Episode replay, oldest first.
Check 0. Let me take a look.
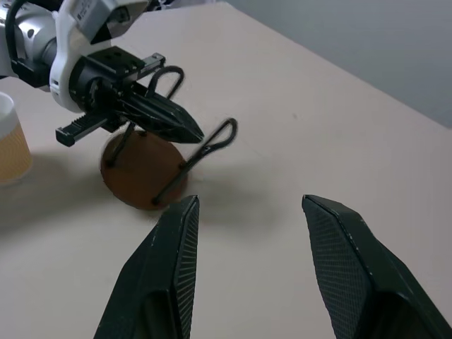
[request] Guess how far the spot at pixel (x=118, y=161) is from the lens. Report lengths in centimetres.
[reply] about 33.1 cm
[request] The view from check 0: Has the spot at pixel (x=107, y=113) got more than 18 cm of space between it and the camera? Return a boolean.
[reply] true
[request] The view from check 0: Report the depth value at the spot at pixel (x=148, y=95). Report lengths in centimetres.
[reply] about 24.6 cm
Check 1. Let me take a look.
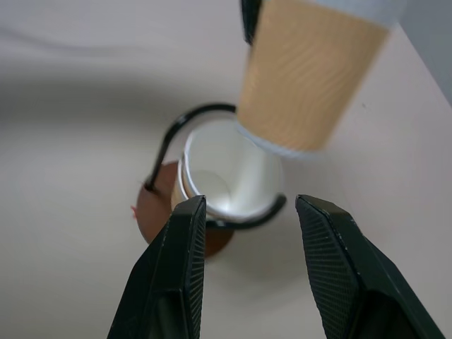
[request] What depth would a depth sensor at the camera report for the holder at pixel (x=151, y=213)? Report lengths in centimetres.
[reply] about 26.9 cm
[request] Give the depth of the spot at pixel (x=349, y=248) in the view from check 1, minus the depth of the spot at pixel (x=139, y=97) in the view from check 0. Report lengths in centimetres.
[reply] -17.4 cm
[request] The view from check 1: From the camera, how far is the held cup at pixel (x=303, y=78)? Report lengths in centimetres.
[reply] about 12.6 cm
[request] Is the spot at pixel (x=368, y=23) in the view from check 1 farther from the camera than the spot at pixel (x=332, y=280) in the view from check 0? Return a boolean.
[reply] true
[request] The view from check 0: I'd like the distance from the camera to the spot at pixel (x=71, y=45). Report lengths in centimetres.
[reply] about 21.3 cm
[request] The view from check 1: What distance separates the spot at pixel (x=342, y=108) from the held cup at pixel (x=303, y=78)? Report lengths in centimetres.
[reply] about 3.0 cm
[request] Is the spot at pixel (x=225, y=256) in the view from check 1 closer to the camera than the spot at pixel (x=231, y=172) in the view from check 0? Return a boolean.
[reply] true
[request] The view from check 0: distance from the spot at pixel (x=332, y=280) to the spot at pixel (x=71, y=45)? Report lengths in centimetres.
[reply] about 23.7 cm
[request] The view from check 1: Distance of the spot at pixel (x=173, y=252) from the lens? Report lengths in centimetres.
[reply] about 6.8 cm
